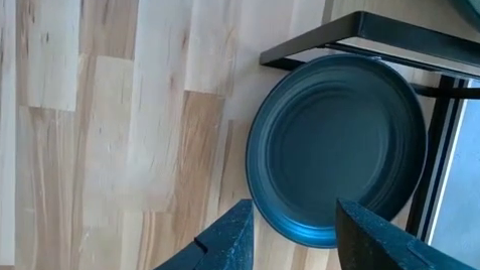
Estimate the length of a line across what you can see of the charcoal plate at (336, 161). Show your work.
Physical span ~ 19.5 cm
Edge pixels: (250, 190), (419, 105)
Apparent span = sqrt((419 - 250)**2 + (190 - 105)**2) = 189 px
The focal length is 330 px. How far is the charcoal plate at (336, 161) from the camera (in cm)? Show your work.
Depth = focal length * physical span / apparent span = 330 * 19.5 / 189 = 34.0 cm
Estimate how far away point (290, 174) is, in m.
0.339
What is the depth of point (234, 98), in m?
0.310
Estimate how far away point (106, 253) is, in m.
0.311
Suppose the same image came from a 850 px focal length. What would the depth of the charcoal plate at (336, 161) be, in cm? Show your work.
Depth = focal length * physical span / apparent span = 850 * 19.5 / 189 = 87.7 cm
